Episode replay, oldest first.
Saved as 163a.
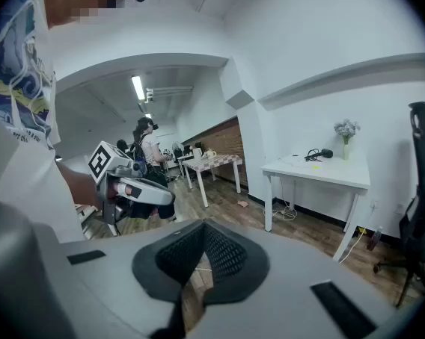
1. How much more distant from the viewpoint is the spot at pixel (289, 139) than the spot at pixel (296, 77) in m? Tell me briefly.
By about 0.46 metres.
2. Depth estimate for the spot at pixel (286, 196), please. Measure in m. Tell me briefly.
Around 1.45 metres.
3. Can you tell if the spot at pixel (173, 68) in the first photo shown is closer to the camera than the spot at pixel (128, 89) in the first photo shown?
Yes.
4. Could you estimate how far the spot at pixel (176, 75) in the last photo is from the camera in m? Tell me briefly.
Close to 2.45 metres.
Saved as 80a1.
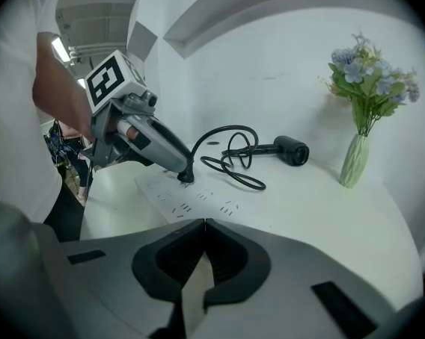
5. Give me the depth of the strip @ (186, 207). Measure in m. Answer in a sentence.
I'd estimate 0.14 metres.
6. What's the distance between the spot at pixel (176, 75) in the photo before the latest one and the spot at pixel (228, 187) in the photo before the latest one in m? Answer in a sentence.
It's about 3.32 metres.
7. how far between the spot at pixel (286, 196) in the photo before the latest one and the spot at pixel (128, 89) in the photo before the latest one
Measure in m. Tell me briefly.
~4.76 metres
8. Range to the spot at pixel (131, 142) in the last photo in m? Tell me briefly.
Depth: 0.12 metres.
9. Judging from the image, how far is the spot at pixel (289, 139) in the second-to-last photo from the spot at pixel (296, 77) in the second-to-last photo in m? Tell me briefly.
Approximately 0.70 metres.
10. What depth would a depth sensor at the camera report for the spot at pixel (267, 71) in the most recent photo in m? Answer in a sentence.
That's 0.33 metres.
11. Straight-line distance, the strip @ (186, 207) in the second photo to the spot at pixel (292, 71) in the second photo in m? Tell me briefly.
0.52 metres or so.
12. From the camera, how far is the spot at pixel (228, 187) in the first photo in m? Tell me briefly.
Somewhere near 2.64 metres.
